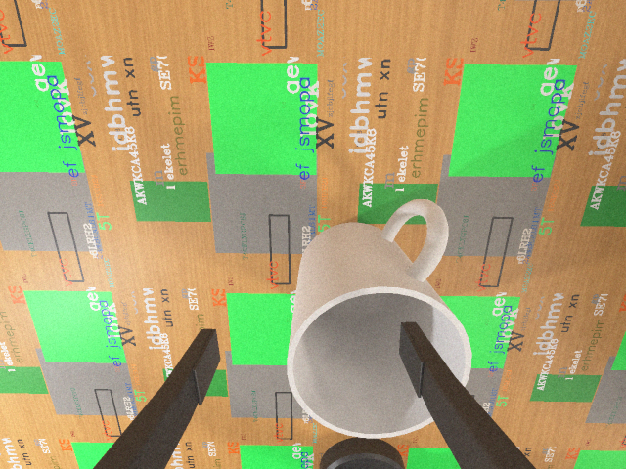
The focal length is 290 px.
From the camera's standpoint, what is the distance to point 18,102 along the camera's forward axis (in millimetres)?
210

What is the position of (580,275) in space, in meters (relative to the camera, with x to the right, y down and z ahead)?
(0.224, 0.034, 0.245)

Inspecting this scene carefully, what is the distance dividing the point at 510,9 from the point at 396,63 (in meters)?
0.077

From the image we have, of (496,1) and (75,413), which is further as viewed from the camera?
(75,413)

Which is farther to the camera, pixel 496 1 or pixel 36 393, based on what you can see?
pixel 36 393

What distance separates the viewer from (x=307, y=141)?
0.708 ft

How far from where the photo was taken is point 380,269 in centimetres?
14.6

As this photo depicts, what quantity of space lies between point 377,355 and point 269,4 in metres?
0.247

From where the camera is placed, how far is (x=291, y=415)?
0.293 metres

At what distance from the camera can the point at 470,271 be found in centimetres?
24.5

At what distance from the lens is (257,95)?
207 mm

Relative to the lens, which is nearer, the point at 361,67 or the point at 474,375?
the point at 361,67

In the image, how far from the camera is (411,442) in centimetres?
30.2

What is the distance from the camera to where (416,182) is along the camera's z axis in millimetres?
224

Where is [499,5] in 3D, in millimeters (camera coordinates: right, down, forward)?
(121, -149, 190)

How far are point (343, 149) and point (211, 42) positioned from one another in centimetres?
11.5

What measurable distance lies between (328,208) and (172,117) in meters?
0.132
